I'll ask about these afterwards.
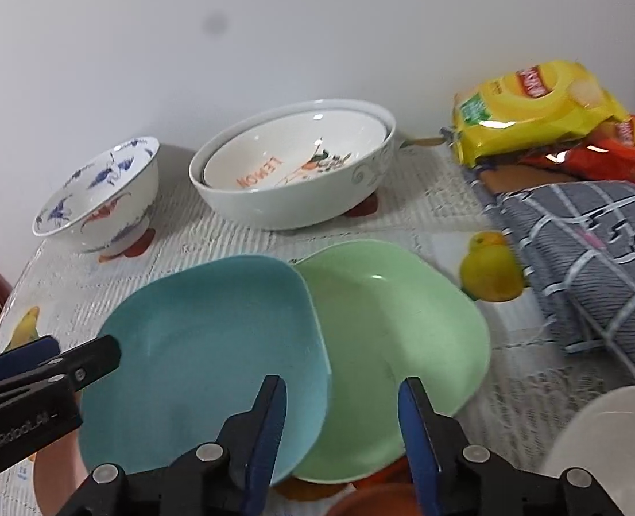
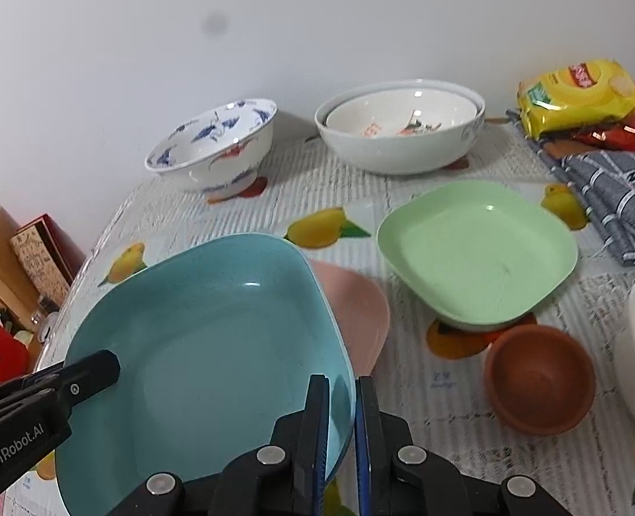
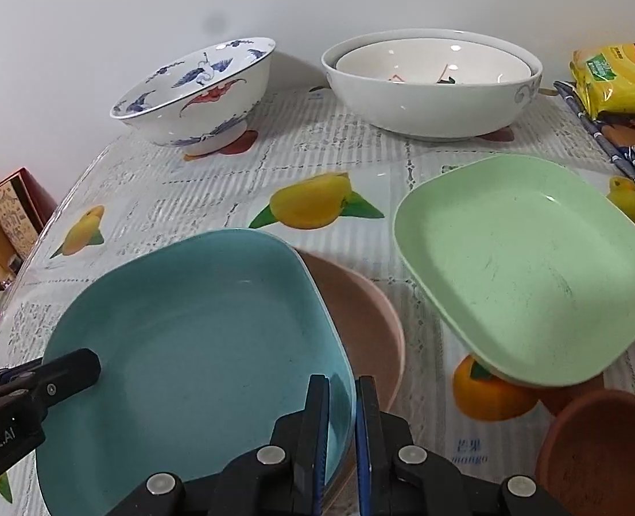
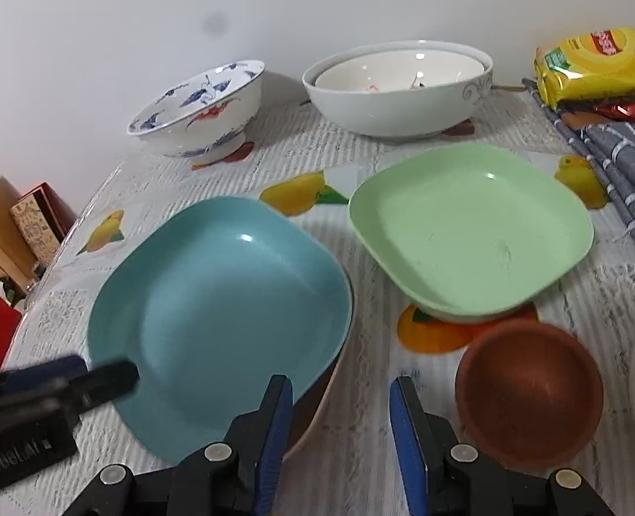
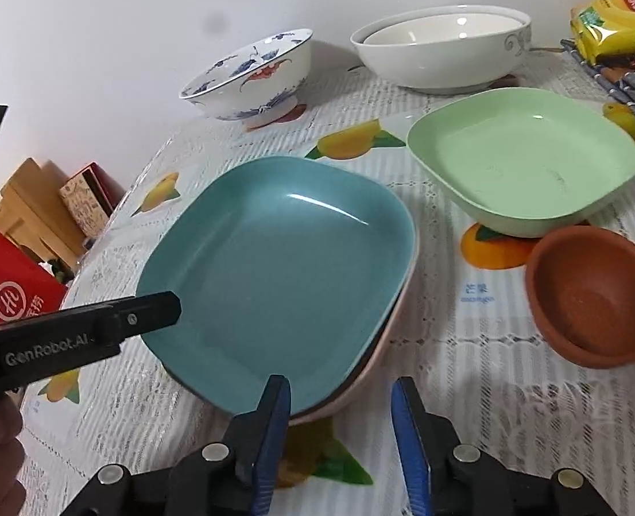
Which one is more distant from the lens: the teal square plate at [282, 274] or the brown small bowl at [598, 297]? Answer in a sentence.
Measured from the camera, the farther of the teal square plate at [282, 274] and the brown small bowl at [598, 297] is the teal square plate.
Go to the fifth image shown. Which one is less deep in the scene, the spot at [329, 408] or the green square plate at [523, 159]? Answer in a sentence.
In the depth comparison of the spot at [329, 408] and the green square plate at [523, 159], the closer one is the spot at [329, 408].
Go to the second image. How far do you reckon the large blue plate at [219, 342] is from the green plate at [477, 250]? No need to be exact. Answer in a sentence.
The large blue plate at [219, 342] and the green plate at [477, 250] are 22 cm apart.
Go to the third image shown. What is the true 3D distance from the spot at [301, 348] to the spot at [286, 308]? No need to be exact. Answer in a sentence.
Between the spot at [301, 348] and the spot at [286, 308], the distance is 2 cm.
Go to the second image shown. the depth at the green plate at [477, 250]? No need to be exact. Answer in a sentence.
The distance between the lens and the green plate at [477, 250] is 28 cm.
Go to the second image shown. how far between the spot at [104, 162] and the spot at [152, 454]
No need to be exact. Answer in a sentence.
The spot at [104, 162] and the spot at [152, 454] are 60 cm apart.
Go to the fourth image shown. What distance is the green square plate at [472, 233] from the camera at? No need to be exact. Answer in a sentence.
Measured from the camera, the green square plate at [472, 233] is 23 cm away.
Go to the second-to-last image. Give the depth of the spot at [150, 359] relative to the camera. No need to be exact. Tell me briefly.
The depth of the spot at [150, 359] is 20 cm.
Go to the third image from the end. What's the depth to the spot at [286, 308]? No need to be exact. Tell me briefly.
The depth at the spot at [286, 308] is 16 cm.
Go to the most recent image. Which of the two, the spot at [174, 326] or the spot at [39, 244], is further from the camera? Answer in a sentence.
Of the spot at [174, 326] and the spot at [39, 244], the camera is farther from the spot at [39, 244].
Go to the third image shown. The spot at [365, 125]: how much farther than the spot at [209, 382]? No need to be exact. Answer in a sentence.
Along the optical axis, the spot at [365, 125] is offset behind the spot at [209, 382] by 17 cm.
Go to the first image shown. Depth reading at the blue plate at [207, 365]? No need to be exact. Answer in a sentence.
From where the picture was taken, the blue plate at [207, 365] is about 20 cm away.
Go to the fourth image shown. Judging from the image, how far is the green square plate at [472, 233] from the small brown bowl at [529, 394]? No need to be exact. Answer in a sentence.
Measured point to point, the green square plate at [472, 233] and the small brown bowl at [529, 394] are 12 cm apart.
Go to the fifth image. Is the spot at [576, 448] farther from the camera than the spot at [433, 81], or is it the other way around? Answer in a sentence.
Measured from the camera, the farther of the spot at [576, 448] and the spot at [433, 81] is the spot at [433, 81].
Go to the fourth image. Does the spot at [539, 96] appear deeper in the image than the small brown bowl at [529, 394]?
yes
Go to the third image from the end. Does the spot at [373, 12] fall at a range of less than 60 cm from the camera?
yes
